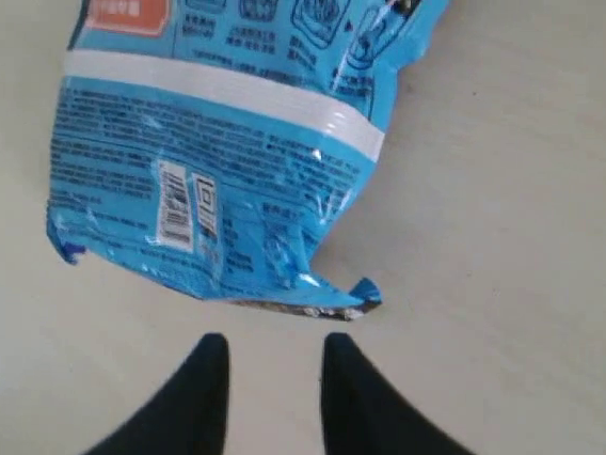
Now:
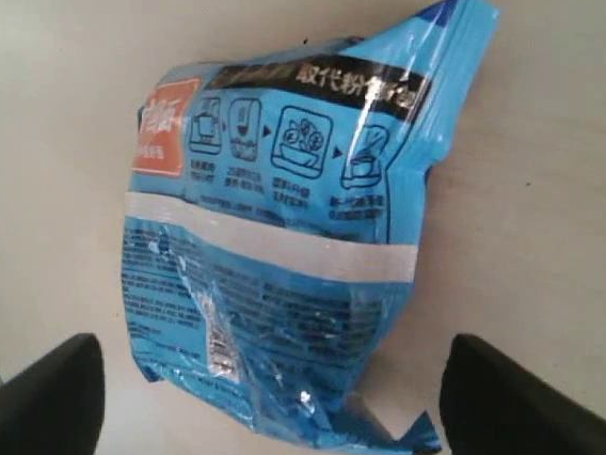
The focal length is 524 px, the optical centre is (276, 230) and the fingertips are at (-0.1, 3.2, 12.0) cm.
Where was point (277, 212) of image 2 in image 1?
[289, 71]
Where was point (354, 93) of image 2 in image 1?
out of view
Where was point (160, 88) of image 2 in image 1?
out of view
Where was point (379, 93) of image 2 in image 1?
out of view
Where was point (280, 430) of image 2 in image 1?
[249, 283]
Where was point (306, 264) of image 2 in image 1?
[313, 122]
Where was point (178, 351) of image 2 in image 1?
[120, 221]
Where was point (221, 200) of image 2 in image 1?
[221, 57]
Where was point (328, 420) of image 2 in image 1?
[307, 263]
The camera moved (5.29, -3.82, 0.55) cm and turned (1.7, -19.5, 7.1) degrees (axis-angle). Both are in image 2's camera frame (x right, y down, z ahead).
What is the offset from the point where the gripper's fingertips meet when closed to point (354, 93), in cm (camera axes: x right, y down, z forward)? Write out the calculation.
In image 1: out of view, so can't triangulate
Depth by eye: about 12.8 cm
Right of the camera = (x - centre x) * depth / focal length = (354 - 276) * 12.8 / 524 = 1.9 cm
Down from the camera = (y - centre y) * depth / focal length = (93 - 230) * 12.8 / 524 = -3.3 cm
Offset = (right, down, depth) - fingertips = (1.9, -3.3, 12.8) - (-0.1, 3.2, 12.0) = (2.0, -6.5, 0.8) cm
Between the fingers? no
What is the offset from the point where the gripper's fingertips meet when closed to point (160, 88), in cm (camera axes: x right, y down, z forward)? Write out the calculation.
In image 1: out of view, so can't triangulate
Depth by eye: about 19.6 cm
Right of the camera = (x - centre x) * depth / focal length = (160 - 276) * 19.6 / 524 = -4.3 cm
Down from the camera = (y - centre y) * depth / focal length = (88 - 230) * 19.6 / 524 = -5.3 cm
Offset = (right, down, depth) - fingertips = (-4.3, -5.3, 19.6) - (-0.1, 3.2, 12.0) = (-4.2, -8.5, 7.6) cm
Between the fingers? no
